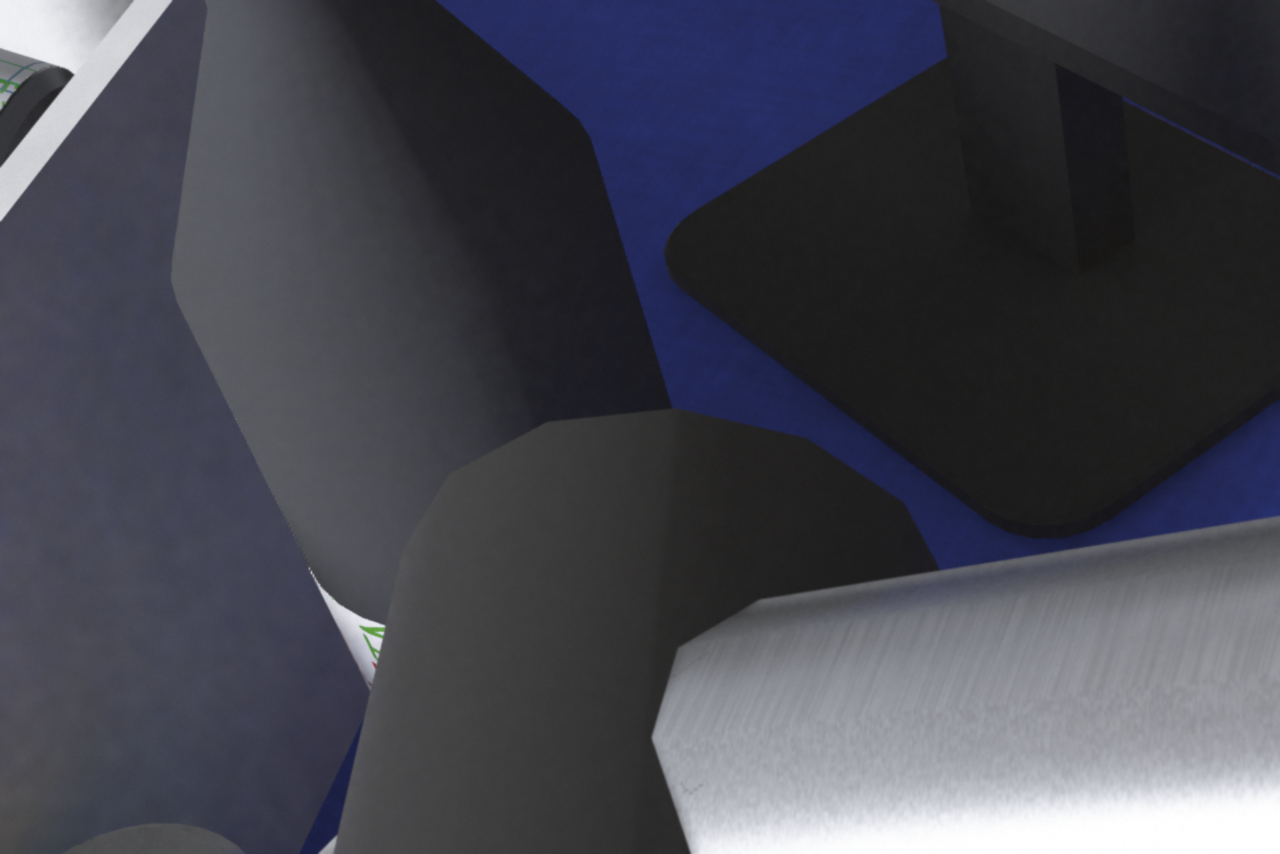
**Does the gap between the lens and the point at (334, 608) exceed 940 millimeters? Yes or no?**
no

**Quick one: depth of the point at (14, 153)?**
Somewhere near 488 millimeters.

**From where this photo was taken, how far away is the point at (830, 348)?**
692 millimeters or so.

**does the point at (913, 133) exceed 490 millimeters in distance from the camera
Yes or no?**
yes

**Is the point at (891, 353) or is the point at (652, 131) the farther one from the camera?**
I think the point at (652, 131).

